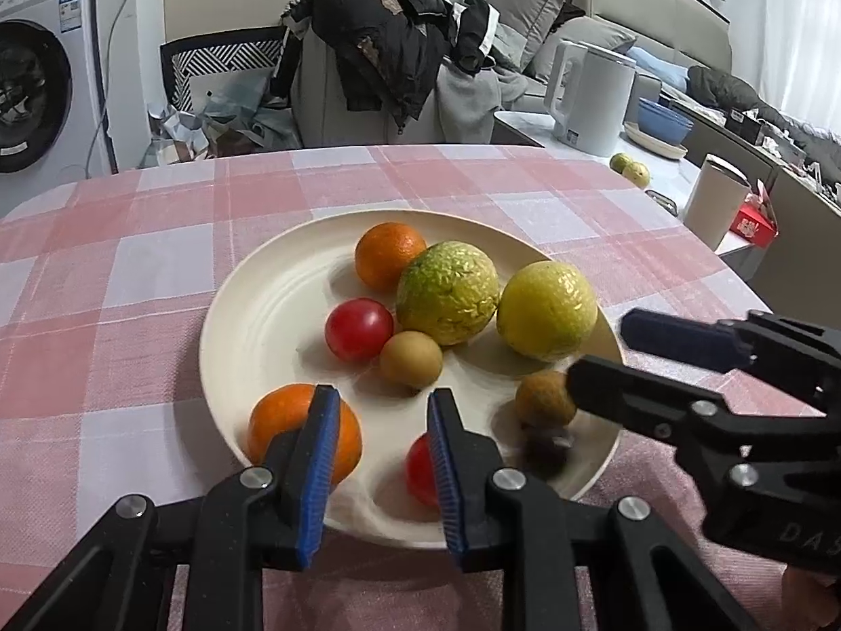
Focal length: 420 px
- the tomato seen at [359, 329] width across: 3 cm
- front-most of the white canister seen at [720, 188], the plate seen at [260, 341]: The plate
